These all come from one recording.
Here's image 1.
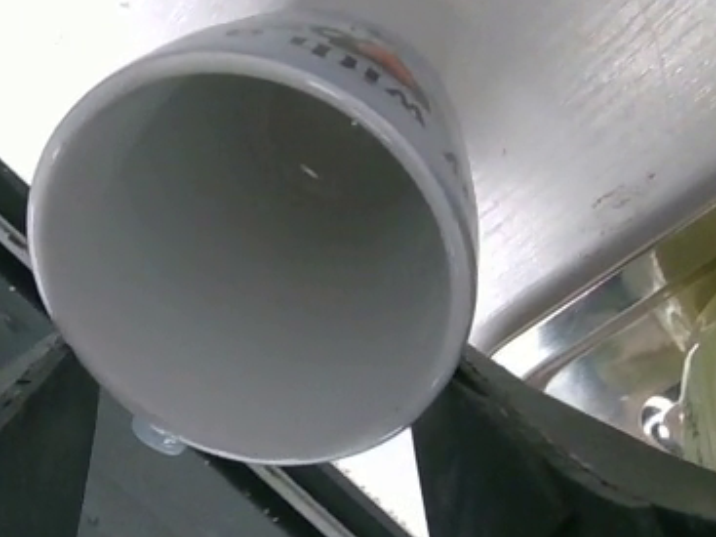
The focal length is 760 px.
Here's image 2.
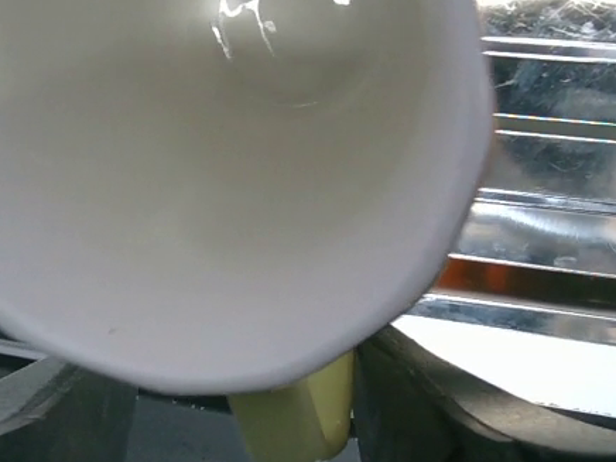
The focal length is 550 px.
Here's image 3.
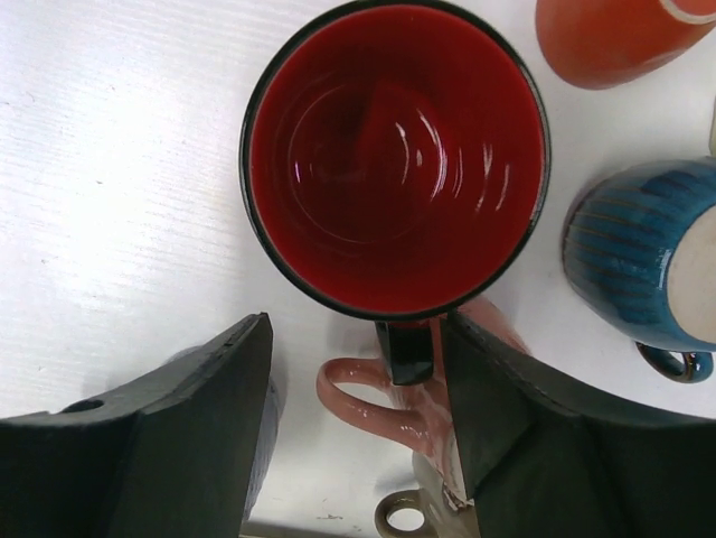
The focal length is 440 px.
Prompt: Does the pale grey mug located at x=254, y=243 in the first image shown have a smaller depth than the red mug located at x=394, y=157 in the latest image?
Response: Yes

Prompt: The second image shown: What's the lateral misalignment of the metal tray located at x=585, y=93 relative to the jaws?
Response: Right: 9 cm

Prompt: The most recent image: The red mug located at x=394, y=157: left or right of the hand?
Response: Right

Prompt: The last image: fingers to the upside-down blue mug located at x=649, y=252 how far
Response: 12 cm

